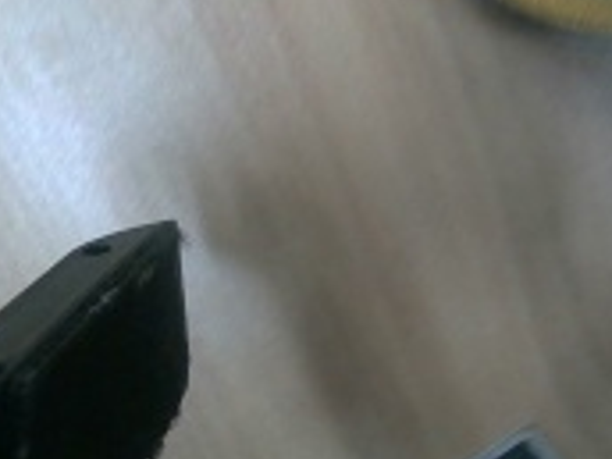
Prompt: Nearer to camera: the point at (136, 261), or the point at (172, 122)? Answer in a sentence.
Response: That's the point at (136, 261).

Prompt: Under 320 mm from the camera, the point at (332, 190)?
Response: Yep

Prompt: what depth is the point at (478, 76) at
A rough figure will do. Tell me briefly.
Response: About 123 mm from the camera.

Prompt: Is distance camera to the point at (514, 336) smaller than 300 mm?
Response: Yep

Prompt: What's the spatial distance between the point at (603, 282) and the point at (104, 225)? A rough figure will do. Answer in a sentence.
Response: They're about 85 mm apart.

